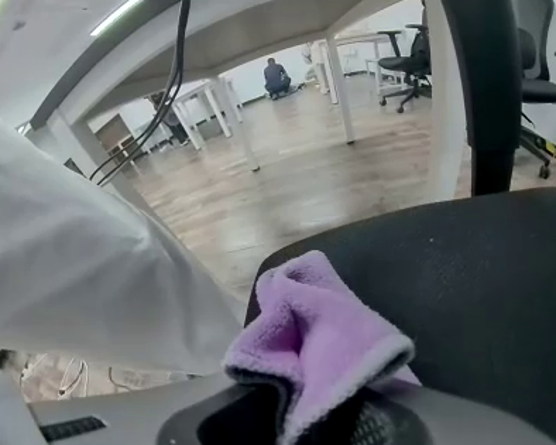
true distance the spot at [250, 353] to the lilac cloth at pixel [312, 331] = 3.0 centimetres
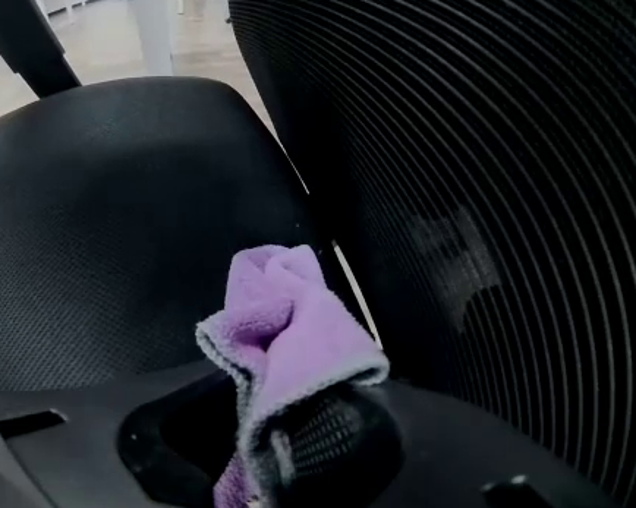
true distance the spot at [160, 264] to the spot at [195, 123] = 11.2 centimetres
